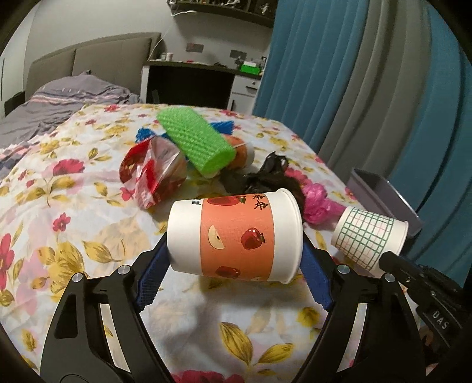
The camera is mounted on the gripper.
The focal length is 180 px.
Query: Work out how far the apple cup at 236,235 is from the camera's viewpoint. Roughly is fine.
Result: 10 cm
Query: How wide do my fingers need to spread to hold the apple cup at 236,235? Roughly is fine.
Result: 5 cm
